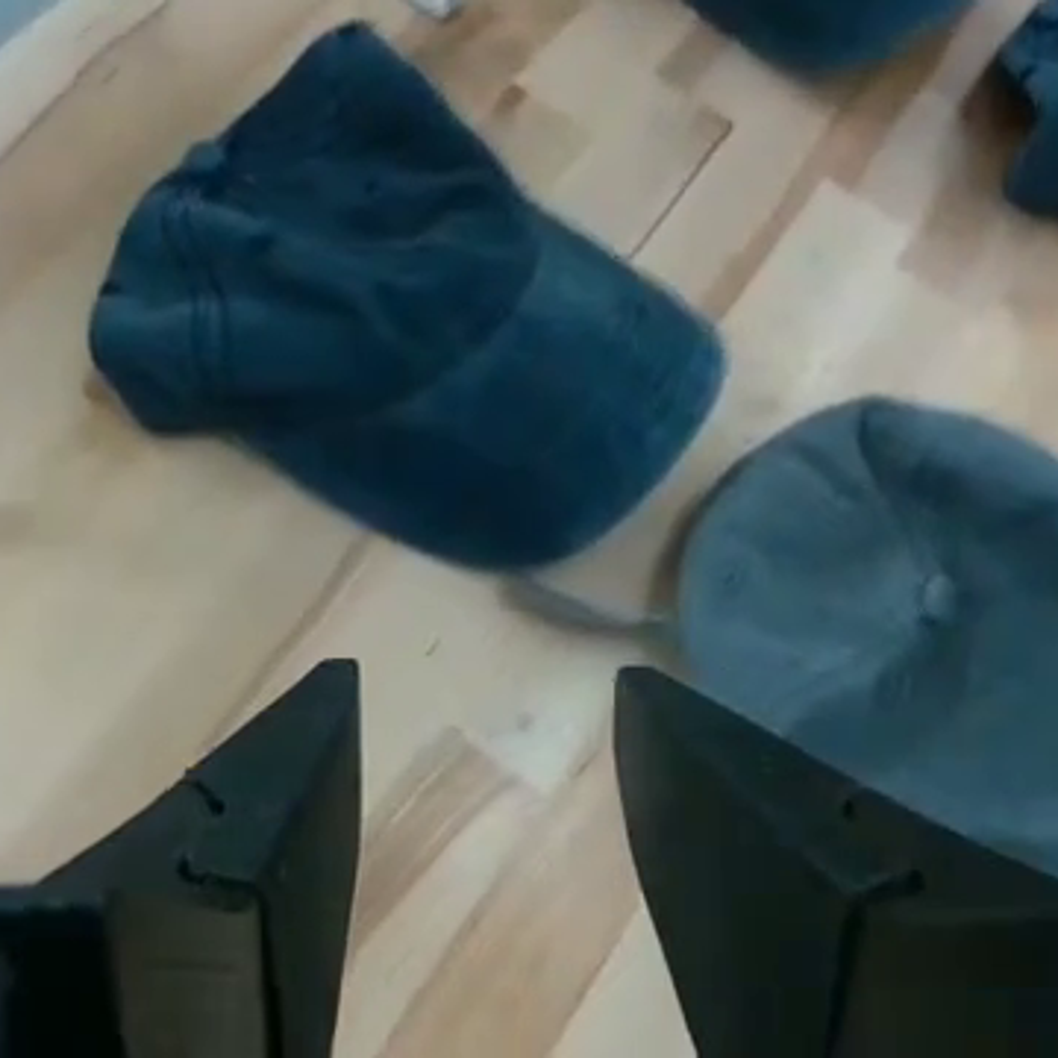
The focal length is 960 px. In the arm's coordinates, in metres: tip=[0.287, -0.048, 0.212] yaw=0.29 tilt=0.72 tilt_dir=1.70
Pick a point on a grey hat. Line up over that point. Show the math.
Grey hat: pixel (974, 636)
Going straight down, the gripper lands at: (351, 828)
Gap right in the image ≈ 0.212 m
Gap up in the image ≈ 0.063 m
Image right, in the arm's axes = (cos(yaw), sin(yaw)) = (cos(0.29), sin(0.29)) = (0.958, 0.286)
Image up, in the arm's axes = (-sin(yaw), cos(yaw)) = (-0.286, 0.958)
Move = gap right × image right + gap up × image up = 0.212 × (0.958, 0.286) + 0.063 × (-0.286, 0.958) = (0.185, 0.121) m
Target = tip + move = (0.287, -0.048) + (0.185, 0.121) = (0.472, 0.073) m
Length of the move = √(0.185² + 0.121²) = 0.221 m
Lined up before moving (within 0.02 m)? 0.221 ≥ 0.02, so no
